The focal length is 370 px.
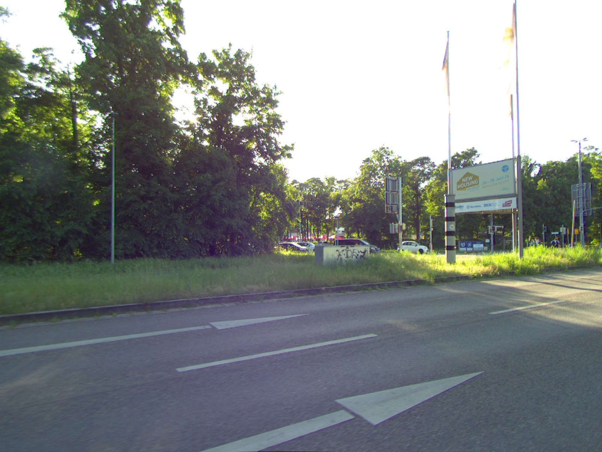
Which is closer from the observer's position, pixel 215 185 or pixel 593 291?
pixel 593 291

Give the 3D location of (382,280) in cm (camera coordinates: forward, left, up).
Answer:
(1067, -230, -150)

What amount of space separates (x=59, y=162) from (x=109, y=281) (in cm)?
1780

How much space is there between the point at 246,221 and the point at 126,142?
1012 cm

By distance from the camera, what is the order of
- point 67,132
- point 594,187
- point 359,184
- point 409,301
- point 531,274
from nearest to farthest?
point 409,301 → point 531,274 → point 67,132 → point 359,184 → point 594,187

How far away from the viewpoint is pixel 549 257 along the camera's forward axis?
670 inches

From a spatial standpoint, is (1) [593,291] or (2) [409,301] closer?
(2) [409,301]

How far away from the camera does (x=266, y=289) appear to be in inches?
349

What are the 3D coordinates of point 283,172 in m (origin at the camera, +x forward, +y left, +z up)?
(34.76, 1.69, 4.82)

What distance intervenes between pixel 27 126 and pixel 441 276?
2365 centimetres

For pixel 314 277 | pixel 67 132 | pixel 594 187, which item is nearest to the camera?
pixel 314 277

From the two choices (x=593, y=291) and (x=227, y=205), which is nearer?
(x=593, y=291)

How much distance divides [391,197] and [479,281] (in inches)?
1015

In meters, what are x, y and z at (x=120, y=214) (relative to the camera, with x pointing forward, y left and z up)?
(23.03, 11.47, 0.72)

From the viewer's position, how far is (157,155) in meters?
23.8

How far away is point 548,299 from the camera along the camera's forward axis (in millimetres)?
8652

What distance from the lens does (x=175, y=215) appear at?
77.4 ft

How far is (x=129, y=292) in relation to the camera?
761 centimetres

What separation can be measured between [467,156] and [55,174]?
229 ft

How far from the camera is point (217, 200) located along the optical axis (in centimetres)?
2584

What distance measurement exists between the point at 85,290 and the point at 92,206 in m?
19.9

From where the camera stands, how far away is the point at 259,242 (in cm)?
2952

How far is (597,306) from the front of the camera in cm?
802
